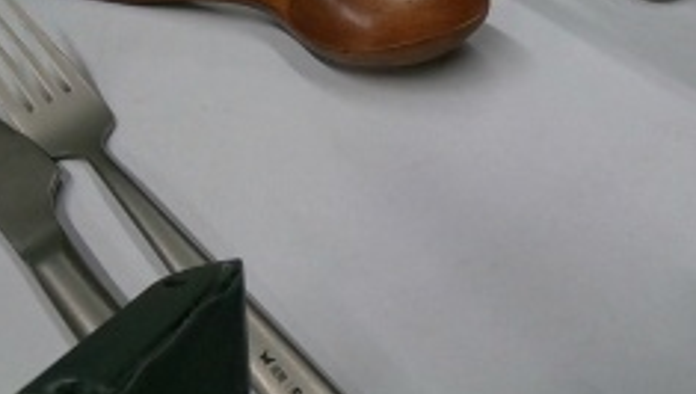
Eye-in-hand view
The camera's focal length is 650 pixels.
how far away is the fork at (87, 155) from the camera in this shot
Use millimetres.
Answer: ~192 mm
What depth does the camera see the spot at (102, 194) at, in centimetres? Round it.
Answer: ~18 cm
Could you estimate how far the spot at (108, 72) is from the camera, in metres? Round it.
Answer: ~0.22 m
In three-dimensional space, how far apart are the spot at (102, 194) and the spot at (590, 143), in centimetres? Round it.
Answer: ~13 cm
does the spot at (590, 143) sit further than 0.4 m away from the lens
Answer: no
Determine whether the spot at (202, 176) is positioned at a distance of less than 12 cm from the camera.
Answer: no
